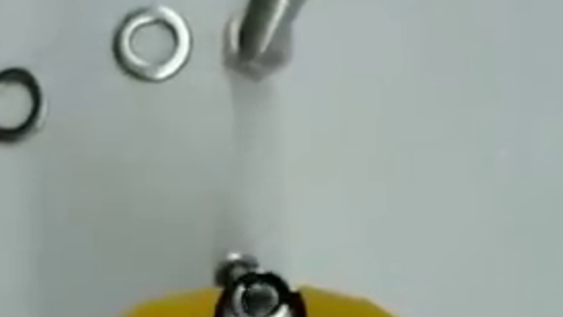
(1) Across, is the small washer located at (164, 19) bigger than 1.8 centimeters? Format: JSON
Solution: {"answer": true}
